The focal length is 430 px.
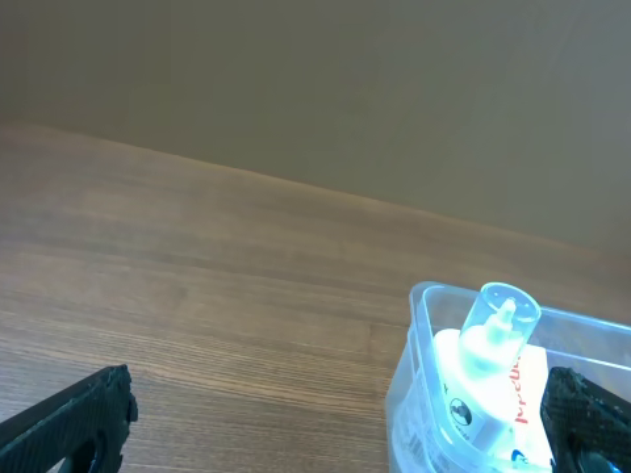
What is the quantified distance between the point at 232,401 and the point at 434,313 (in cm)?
14.6

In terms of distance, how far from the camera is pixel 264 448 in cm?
26.1

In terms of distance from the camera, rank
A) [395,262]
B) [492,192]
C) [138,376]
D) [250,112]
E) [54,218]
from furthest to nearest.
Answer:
[492,192]
[250,112]
[395,262]
[54,218]
[138,376]

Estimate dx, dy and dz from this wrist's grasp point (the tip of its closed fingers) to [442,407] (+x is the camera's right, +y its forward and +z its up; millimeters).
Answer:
(55, 102, -47)

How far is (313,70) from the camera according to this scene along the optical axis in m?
0.531

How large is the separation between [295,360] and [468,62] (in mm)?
418

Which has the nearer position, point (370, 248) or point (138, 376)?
point (138, 376)

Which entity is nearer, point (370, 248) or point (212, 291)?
point (212, 291)

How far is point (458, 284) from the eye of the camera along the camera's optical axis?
0.474 metres

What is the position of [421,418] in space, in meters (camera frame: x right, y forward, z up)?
(0.054, 0.214, -0.093)

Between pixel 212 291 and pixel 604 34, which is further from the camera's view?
pixel 604 34

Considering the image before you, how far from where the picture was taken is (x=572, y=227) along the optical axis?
0.633m

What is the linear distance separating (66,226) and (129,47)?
0.249 metres

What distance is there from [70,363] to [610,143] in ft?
2.182

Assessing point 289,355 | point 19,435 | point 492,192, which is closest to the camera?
point 19,435

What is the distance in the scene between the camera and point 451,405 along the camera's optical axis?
0.678ft

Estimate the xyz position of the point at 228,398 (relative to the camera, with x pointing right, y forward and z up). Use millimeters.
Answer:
(-57, 286, -108)

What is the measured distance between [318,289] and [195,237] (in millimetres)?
139

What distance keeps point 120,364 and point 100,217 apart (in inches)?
7.68

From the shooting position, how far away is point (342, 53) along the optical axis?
0.519 m

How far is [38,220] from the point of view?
16.08 inches

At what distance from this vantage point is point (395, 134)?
56.9 centimetres

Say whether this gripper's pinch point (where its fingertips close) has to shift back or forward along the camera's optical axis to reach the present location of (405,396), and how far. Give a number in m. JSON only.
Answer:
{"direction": "forward", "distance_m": 0.168}

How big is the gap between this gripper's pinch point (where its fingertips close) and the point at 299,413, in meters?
0.211

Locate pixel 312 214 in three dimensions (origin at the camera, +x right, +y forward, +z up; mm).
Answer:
(-3, 537, 27)

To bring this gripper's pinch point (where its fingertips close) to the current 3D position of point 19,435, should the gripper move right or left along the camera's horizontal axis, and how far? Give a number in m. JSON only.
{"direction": "left", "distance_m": 0.049}

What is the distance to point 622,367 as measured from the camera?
0.964ft
